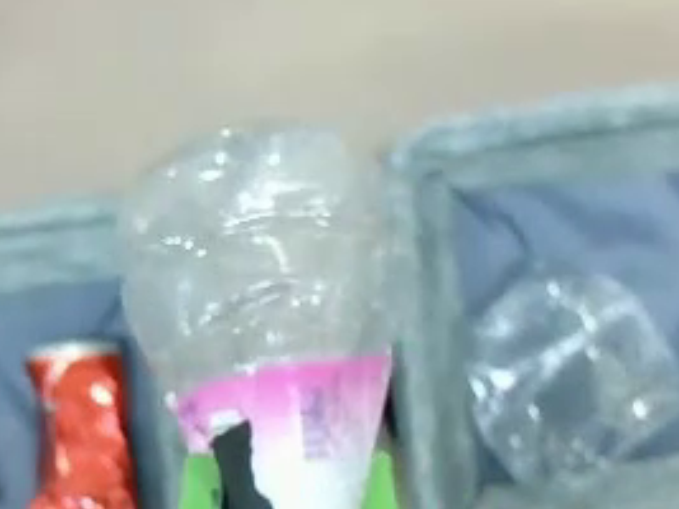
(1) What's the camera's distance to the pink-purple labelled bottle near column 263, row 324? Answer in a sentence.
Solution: It's roughly 0.130m from the lens.
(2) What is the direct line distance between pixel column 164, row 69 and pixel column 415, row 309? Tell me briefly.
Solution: About 0.188m.
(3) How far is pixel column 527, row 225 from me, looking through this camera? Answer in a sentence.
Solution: I'd estimate 0.496m.
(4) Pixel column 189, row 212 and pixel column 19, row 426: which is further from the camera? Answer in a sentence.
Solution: Pixel column 19, row 426 lies farther out.
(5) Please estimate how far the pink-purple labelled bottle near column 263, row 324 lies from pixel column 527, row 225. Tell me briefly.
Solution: Just about 0.384m.
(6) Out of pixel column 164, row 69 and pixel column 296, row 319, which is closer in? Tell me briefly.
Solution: Pixel column 296, row 319, I think.
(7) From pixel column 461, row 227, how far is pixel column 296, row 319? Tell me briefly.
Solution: Approximately 0.371m.
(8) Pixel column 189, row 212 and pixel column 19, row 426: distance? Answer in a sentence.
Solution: It comes to 0.383m.
